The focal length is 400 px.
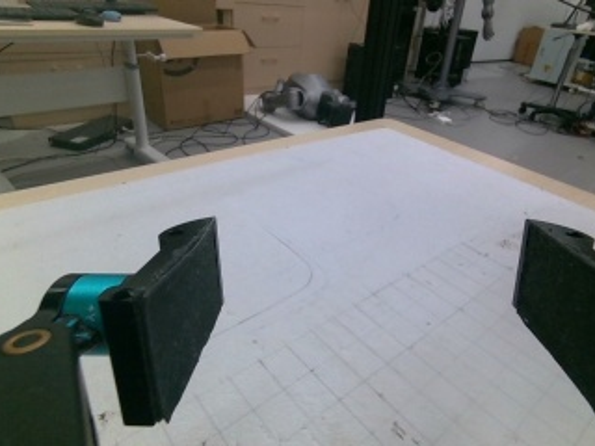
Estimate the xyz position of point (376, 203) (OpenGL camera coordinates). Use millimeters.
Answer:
(81, 20, -406)

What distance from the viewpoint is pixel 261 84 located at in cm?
302.9

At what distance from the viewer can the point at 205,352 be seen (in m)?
0.238

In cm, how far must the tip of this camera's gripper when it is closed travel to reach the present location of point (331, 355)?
14.7

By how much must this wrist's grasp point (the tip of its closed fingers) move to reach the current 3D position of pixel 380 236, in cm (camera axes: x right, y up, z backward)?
(5.5, -0.6, -24.2)

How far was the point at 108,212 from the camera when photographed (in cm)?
36.4

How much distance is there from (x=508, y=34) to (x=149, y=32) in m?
5.187

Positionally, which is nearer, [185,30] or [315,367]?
[315,367]

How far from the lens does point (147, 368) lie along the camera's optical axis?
0.068m

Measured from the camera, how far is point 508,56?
5.188 metres

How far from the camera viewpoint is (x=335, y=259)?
32.1 centimetres

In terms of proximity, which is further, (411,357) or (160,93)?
(160,93)

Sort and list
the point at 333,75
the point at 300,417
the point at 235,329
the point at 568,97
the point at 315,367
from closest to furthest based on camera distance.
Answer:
the point at 300,417, the point at 315,367, the point at 235,329, the point at 333,75, the point at 568,97

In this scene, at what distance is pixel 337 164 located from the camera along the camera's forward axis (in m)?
0.484

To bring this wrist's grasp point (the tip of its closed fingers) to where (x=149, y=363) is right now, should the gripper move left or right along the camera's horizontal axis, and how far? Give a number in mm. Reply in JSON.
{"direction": "left", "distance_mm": 43}

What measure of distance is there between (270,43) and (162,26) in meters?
1.649

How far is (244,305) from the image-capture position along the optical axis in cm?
27.2

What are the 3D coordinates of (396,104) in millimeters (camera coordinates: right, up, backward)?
(822, 972, -3252)

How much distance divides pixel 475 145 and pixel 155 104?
6.501 ft

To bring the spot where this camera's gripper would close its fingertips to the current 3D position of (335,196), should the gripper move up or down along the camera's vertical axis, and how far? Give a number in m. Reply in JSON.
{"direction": "up", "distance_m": 0.034}

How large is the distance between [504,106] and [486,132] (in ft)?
3.080

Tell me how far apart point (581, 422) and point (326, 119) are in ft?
7.947

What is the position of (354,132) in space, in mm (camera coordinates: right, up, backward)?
(88, 138, -612)

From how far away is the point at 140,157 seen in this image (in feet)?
6.414

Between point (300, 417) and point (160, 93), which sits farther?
point (160, 93)

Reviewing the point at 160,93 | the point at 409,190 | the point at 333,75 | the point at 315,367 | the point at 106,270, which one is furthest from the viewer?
the point at 333,75

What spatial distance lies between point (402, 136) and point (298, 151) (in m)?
0.180
